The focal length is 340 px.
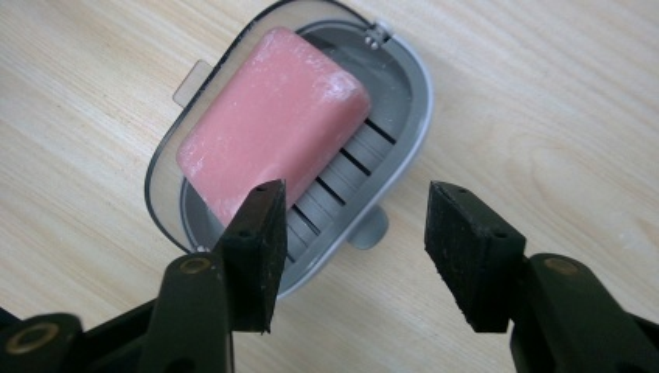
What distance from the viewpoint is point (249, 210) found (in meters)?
0.081

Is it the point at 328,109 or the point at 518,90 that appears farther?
the point at 518,90

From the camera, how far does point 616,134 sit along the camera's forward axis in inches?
6.91

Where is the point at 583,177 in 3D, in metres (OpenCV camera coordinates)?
(0.137, -0.004, 0.180)

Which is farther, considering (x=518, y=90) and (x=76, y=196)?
(x=76, y=196)

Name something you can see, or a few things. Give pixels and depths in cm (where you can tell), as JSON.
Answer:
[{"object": "pink soap bar", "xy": [268, 120], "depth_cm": 13.3}, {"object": "grey soap dish", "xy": [404, 132]}]

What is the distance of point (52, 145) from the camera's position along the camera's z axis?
0.651ft

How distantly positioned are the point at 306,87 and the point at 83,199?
0.163 metres

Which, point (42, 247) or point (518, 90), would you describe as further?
point (42, 247)

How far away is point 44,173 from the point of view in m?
0.201

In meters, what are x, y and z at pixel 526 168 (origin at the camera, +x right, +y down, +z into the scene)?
(0.106, -0.009, 0.181)

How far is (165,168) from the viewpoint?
0.193m

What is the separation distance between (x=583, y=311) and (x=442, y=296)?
147 mm

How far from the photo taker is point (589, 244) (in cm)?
18.5

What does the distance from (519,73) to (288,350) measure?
204 millimetres

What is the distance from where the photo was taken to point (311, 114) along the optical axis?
0.424 feet

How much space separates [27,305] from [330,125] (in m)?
0.232

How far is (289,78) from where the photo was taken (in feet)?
0.432
